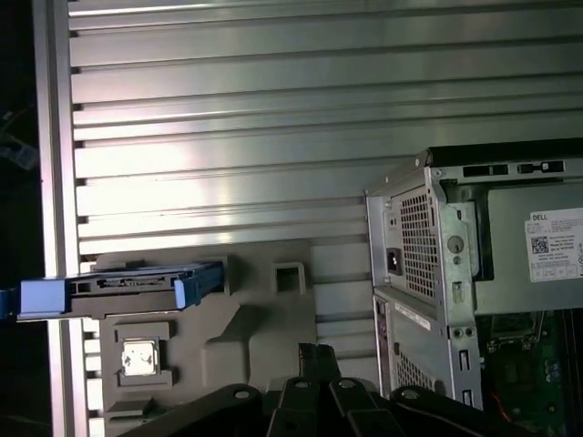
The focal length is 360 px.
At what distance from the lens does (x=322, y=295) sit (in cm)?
37.2

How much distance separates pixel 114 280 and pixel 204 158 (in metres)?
0.190

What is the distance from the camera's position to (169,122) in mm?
378

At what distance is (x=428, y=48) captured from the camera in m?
0.386

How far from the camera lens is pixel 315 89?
0.382 meters

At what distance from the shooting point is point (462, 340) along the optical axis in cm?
20.0

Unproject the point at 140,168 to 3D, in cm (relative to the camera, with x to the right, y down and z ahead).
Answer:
(-15.8, -5.7, 37.5)

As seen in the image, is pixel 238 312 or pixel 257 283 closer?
pixel 238 312

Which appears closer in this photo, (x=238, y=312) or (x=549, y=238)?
(x=549, y=238)

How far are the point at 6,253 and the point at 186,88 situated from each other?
1.173 metres

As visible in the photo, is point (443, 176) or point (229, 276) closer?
point (443, 176)

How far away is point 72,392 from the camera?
367 millimetres

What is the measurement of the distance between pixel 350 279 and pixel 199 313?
0.515 feet

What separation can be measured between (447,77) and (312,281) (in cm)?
26.2

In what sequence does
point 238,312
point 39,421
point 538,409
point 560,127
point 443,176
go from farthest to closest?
point 39,421, point 560,127, point 538,409, point 238,312, point 443,176

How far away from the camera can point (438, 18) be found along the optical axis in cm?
38.7

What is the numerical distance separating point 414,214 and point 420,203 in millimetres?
16

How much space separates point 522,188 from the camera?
0.716 ft

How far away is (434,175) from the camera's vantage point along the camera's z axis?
209 millimetres

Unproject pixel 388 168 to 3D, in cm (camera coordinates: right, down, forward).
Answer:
(10.2, -5.7, 38.0)

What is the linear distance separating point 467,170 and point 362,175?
173 mm

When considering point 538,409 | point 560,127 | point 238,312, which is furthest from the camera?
point 560,127

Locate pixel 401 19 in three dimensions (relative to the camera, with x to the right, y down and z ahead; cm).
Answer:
(11.9, -22.1, 38.6)
